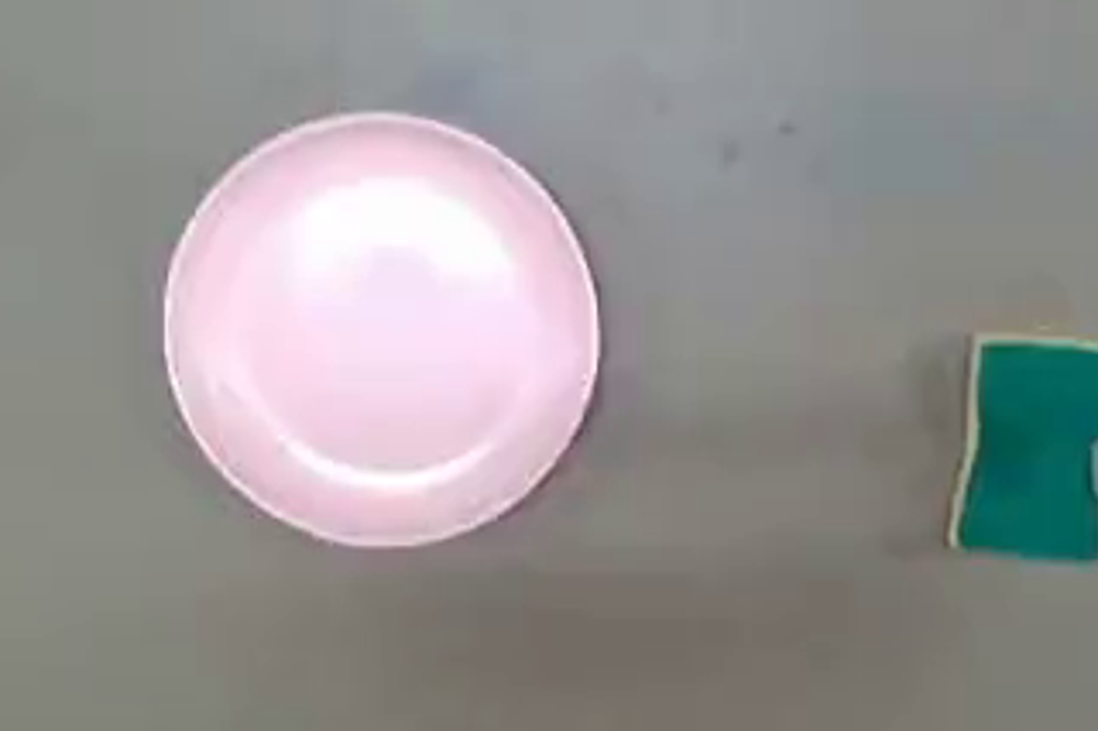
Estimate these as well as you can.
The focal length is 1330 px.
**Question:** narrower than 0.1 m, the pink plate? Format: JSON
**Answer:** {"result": false}

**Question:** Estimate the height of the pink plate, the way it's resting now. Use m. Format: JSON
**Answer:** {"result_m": 0.019}

